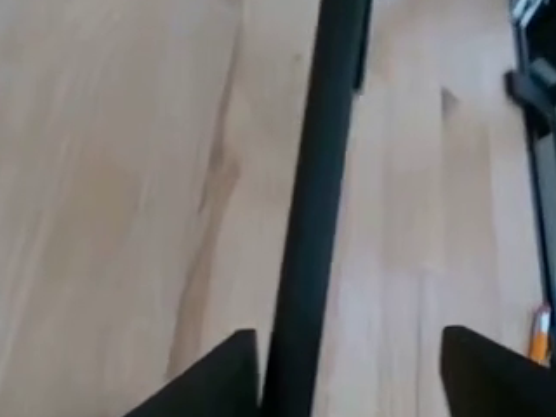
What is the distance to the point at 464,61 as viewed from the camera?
1.254 ft

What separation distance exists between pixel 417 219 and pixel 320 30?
186 millimetres

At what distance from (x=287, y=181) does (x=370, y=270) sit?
0.06 metres

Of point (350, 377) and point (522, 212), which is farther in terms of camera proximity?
point (522, 212)

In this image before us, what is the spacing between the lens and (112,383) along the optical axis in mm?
169

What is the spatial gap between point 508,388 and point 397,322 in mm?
179

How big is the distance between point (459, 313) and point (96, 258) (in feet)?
0.60

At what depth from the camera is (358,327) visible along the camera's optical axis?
0.24 metres

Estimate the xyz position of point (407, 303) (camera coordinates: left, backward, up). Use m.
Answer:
(-0.061, -0.260, -0.045)

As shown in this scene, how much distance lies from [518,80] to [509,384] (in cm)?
38.0

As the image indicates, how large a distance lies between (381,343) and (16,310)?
147 millimetres

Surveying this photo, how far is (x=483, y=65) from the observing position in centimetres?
39.9

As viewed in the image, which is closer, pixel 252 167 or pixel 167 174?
pixel 167 174

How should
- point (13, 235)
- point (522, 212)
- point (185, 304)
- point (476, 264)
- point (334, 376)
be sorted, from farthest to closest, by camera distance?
point (522, 212)
point (476, 264)
point (334, 376)
point (185, 304)
point (13, 235)

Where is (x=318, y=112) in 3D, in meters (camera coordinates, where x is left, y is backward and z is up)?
(-0.008, -0.111, 0.019)

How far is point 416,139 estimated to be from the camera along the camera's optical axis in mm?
314

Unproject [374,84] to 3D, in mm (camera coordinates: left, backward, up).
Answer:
(-52, -308, 67)

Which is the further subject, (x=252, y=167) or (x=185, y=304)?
(x=252, y=167)

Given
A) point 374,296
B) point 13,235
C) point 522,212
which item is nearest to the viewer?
point 13,235

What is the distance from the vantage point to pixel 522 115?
1.336 ft

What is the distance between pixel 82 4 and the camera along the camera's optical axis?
215mm

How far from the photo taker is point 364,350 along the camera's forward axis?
23.4cm

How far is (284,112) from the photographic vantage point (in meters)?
0.26
